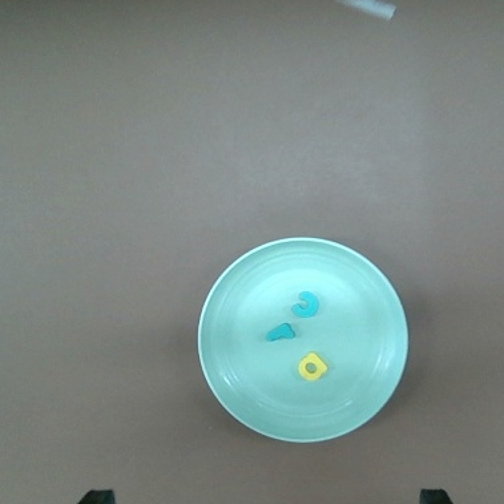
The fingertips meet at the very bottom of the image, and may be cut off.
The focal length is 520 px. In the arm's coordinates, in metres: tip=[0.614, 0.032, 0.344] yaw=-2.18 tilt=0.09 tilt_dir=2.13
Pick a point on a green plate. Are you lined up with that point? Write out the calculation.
Green plate: pixel (299, 299)
Where the gripper would land: (303, 311)
Offset right in the picture: about -0.003 m
Offset up in the picture: about 0.011 m
Picture right, in the arm's axes = (cos(yaw), sin(yaw)) = (cos(-2.18), sin(-2.18)) = (-0.572, -0.820)
Picture up, in the arm's axes = (-sin(yaw), cos(yaw)) = (0.820, -0.572)
Move = offset right * picture right + offset up * picture up = -0.003 * (-0.572, -0.820) + 0.011 * (0.820, -0.572) = (0.011, -0.004) m
Target = tip + move = (0.614, 0.032) + (0.011, -0.004) = (0.625, 0.028) m
Length of the move = sqrt(0.011^2 + (-0.004)^2) = 0.012 m
Lined up (within 0.02 m)? 0.012 < 0.02, so yes
